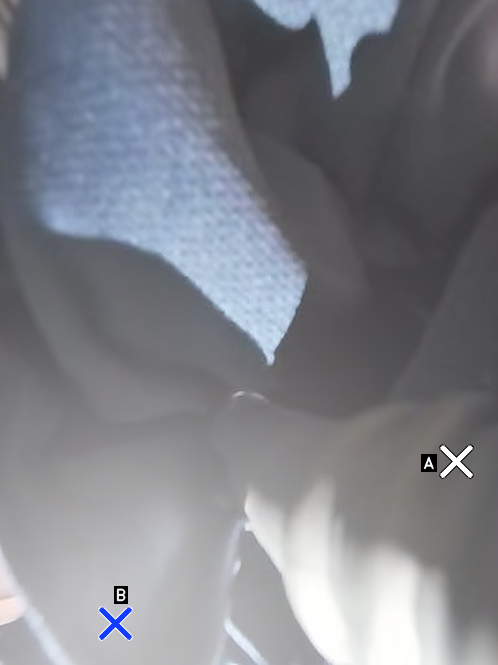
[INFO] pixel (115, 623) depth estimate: 6.8 centimetres
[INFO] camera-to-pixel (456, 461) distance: 5.3 centimetres
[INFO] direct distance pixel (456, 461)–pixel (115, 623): 5.6 centimetres
